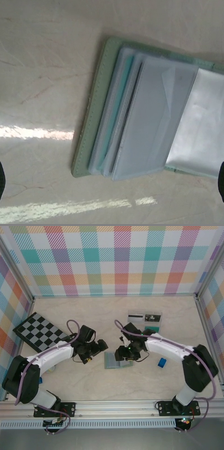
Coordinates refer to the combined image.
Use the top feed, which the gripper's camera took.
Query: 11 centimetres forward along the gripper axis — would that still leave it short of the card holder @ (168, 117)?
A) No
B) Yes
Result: A) No
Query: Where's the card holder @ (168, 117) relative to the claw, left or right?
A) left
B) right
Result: B) right
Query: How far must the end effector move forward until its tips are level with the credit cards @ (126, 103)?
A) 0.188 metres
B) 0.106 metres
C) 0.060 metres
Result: C) 0.060 metres
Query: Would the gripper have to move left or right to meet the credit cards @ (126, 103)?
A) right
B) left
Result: A) right
